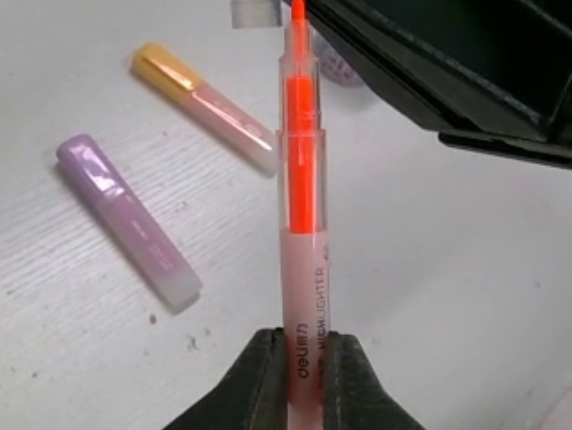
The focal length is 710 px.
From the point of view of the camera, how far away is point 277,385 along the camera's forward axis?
4.41 inches

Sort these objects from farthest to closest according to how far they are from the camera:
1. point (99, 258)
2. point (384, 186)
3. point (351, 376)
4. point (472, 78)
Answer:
point (384, 186) → point (99, 258) → point (472, 78) → point (351, 376)

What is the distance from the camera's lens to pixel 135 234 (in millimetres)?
421

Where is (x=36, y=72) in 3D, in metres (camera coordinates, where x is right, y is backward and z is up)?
(-0.155, -0.459, 0.088)

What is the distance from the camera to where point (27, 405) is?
0.37 metres

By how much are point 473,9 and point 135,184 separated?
1.054 feet

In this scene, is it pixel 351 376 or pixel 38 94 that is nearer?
pixel 351 376

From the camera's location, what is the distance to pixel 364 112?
533mm

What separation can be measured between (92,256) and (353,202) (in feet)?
0.59

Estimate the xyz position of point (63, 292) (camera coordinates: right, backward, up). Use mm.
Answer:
(-125, -405, -44)

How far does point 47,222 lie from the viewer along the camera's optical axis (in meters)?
0.42

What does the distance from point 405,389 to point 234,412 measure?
0.37 m

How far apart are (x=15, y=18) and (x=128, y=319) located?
210 millimetres

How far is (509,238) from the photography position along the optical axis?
0.53m

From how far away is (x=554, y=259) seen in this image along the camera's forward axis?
1.749 feet

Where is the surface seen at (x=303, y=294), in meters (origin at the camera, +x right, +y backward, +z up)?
(0.003, -0.135, -0.015)

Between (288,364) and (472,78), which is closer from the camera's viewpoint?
(288,364)

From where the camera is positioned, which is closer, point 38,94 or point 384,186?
point 38,94

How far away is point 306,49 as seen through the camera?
129mm

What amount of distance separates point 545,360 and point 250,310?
8.72 inches

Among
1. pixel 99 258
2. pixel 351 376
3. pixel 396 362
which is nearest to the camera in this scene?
pixel 351 376

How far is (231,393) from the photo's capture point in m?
0.11
